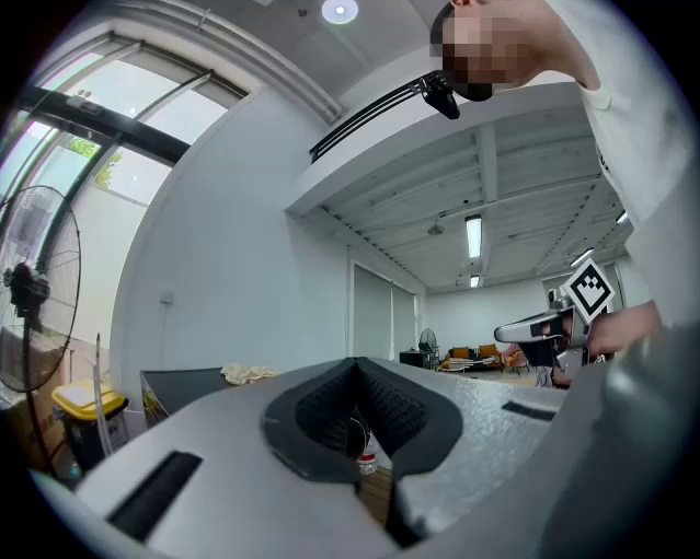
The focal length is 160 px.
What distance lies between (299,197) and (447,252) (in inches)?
117.24

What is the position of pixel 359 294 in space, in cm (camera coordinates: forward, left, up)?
(286.7, -17.2, -26.9)

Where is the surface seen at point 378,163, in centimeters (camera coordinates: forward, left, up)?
(116.8, -23.1, 94.7)

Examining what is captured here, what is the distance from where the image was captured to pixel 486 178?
1230 millimetres

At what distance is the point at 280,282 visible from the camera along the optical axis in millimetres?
1593

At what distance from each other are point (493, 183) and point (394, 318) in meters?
3.35

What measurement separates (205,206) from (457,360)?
615.7 centimetres

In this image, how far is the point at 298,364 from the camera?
5.153 ft

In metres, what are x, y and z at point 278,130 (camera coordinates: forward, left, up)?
(1.752, 1.019, 2.113)

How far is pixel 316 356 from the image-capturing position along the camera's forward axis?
5.791ft

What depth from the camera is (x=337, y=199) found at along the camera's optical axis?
77.36 inches

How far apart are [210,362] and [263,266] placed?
3.084 feet

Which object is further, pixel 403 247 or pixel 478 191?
pixel 403 247

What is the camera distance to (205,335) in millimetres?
981

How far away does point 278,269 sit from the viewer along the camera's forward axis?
1591 millimetres

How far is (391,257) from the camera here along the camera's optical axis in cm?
350.2

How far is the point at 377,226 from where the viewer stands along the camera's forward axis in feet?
8.12

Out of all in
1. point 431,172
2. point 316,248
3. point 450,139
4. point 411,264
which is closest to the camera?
point 450,139

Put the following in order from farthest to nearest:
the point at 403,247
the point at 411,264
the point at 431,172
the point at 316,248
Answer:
the point at 411,264 → the point at 403,247 → the point at 316,248 → the point at 431,172

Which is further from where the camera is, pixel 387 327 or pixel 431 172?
pixel 387 327

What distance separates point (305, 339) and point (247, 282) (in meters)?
0.84

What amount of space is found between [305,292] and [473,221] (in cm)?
211.4

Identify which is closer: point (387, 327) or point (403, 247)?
point (403, 247)
